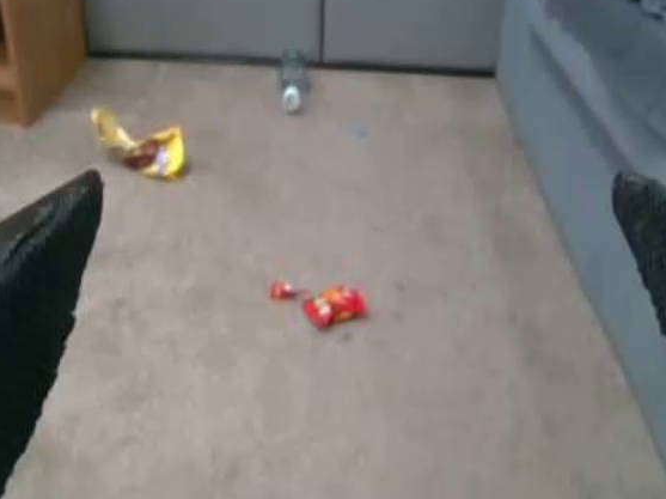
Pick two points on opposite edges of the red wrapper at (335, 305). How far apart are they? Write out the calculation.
Actual size ~ 7.5 cm
Edge pixels: (308, 315), (362, 297)
Size in pixels = sqrt((362 - 308)**2 + (315 - 297)**2) = 57 px
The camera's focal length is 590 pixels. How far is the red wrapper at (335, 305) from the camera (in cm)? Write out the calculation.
Distance = focal length * actual size / size in pixels = 590 * 7.5 / 57 = 77.6 cm
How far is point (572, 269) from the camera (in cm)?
84.9
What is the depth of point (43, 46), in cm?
121.5
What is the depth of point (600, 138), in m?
0.75
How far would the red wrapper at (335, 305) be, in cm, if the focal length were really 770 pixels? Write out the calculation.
Distance = focal length * actual size / size in pixels = 770 * 7.5 / 57 = 101.3 cm
